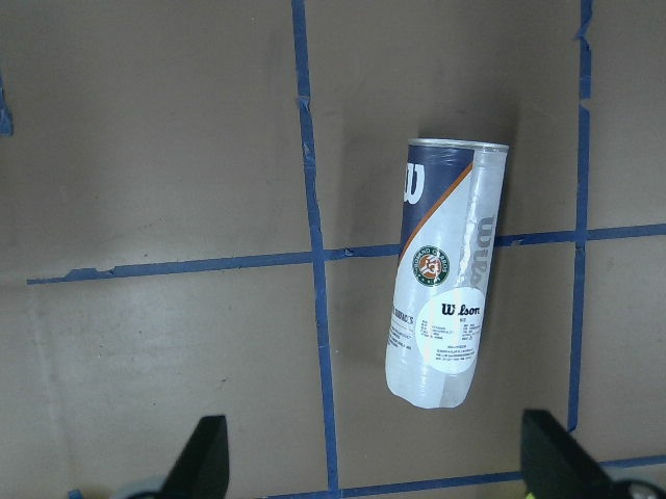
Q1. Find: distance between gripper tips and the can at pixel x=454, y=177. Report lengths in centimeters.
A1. 23.1

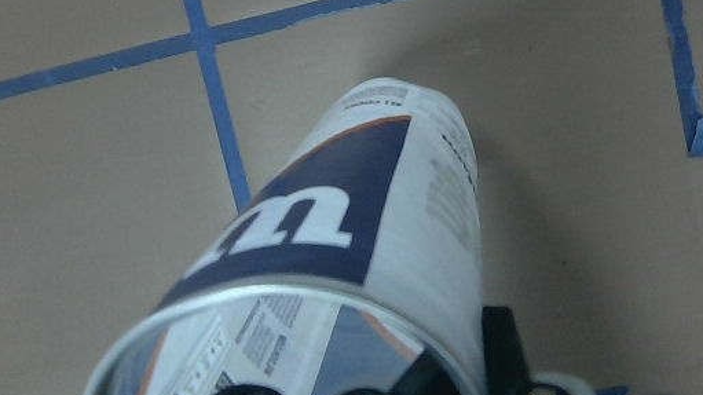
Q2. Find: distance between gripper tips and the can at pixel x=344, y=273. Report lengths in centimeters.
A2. 4.8

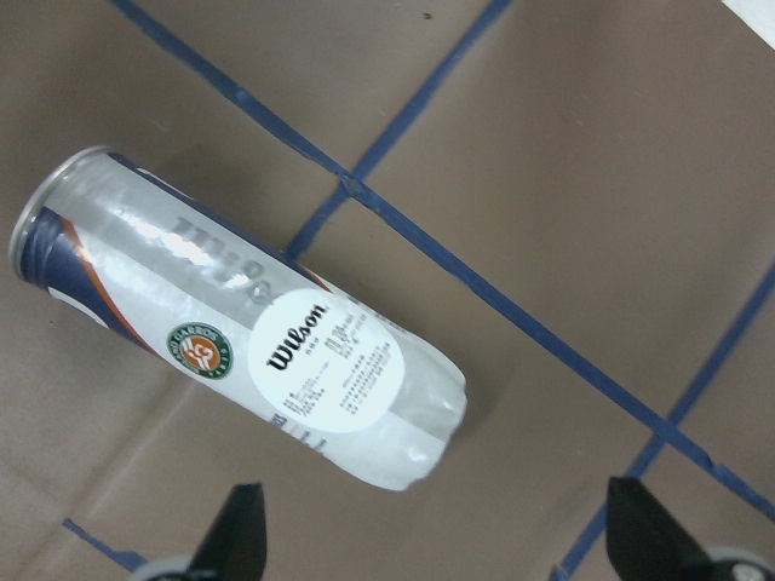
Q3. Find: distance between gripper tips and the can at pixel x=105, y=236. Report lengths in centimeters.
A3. 17.6

